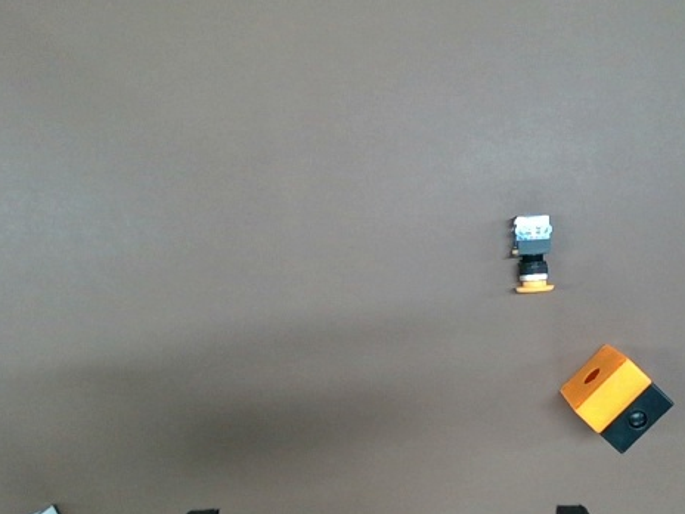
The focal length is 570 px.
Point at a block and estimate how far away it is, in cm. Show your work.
Pixel: (610, 392)
Edges: (583, 365), (647, 429)
Size in pixels = √((647 − 583)² + (429 − 365)²) = 91 px
Physical size ≈ 9.0 cm
Depth = focal length × physical size ÷ size in pixels = 570 × 9.0 ÷ 91 = 56.4 cm
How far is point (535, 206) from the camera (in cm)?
59.6
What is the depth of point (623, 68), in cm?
57.3
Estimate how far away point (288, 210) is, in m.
0.601
